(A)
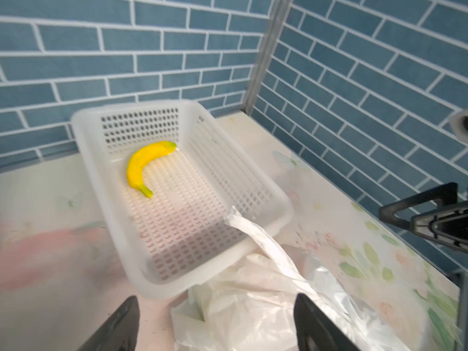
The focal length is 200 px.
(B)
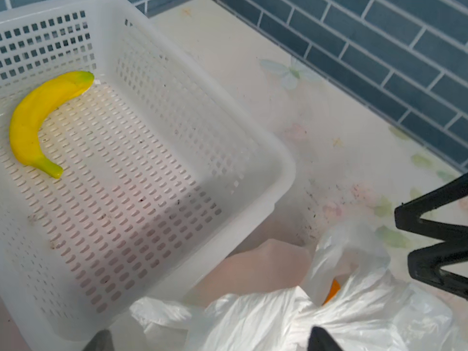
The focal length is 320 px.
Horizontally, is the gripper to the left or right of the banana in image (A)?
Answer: Right.
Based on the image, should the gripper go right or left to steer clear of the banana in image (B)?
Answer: Right.
